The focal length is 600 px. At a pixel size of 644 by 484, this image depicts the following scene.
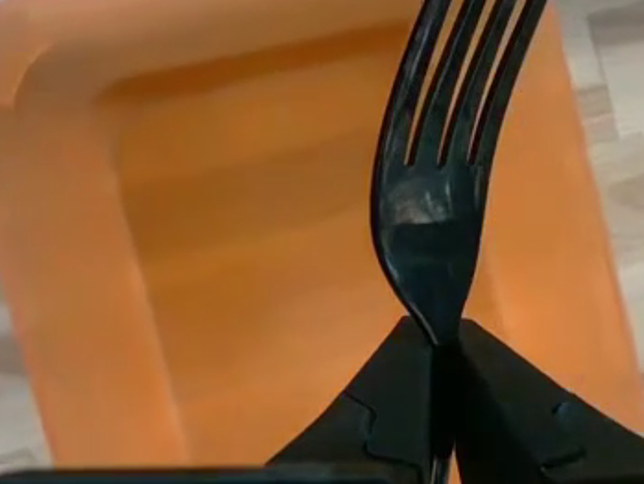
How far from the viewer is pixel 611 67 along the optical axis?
192 mm

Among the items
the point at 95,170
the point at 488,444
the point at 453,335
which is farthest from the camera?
the point at 95,170

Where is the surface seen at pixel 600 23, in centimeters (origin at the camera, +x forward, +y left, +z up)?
(19.2, -9.4, 7.4)

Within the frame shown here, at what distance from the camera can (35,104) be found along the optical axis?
0.150 m

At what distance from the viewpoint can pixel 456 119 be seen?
0.312ft

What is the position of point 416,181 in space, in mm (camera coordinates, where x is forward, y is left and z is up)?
(96, -15, 10)

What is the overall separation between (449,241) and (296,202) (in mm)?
97

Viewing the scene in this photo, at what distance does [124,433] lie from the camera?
172mm

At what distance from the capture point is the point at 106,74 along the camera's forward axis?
0.163 m

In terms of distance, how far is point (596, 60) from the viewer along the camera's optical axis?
0.192 meters

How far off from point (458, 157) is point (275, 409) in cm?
11.9

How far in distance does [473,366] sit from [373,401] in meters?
0.018

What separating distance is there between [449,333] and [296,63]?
0.118 m

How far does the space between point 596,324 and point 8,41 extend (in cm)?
15.7

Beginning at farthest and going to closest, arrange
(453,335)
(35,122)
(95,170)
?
(95,170)
(35,122)
(453,335)

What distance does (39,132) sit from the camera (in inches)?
6.09

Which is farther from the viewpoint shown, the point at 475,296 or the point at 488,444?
the point at 475,296

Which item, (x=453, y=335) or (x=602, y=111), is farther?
(x=602, y=111)

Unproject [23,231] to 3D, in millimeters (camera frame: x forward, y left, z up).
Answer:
(135, 64, 2)

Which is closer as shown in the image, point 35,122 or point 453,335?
point 453,335

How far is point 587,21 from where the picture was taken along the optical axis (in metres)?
0.192

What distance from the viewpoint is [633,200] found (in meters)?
0.193

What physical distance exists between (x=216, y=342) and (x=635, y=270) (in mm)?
140
